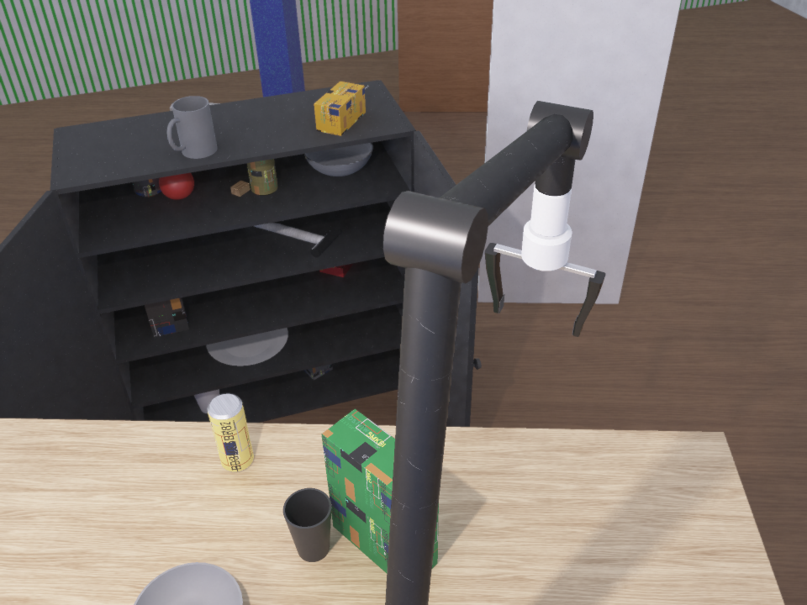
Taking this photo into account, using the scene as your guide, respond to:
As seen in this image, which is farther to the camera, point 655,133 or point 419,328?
point 655,133

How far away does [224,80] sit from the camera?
4.09 meters

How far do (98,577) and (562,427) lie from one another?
1428 mm

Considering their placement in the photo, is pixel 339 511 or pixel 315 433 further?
pixel 315 433

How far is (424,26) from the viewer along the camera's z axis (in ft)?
11.50

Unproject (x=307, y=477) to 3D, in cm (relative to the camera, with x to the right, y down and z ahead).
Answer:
(-15.4, 28.0, 125.8)

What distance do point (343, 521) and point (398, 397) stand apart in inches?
23.26

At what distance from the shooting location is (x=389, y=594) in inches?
28.57

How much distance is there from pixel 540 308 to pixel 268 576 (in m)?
1.69

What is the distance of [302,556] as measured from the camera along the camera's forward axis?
113.8 cm

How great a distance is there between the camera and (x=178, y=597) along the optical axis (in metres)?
1.09

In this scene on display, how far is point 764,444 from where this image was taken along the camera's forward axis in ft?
7.16

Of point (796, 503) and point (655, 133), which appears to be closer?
point (796, 503)

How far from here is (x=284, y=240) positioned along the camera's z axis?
6.836 feet

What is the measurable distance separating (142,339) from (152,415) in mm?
342

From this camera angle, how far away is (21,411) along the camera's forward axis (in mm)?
1593

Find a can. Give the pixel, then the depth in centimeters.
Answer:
(230, 432), 120.4 centimeters

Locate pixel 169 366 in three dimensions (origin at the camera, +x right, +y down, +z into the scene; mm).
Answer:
(-656, 180, 2203)
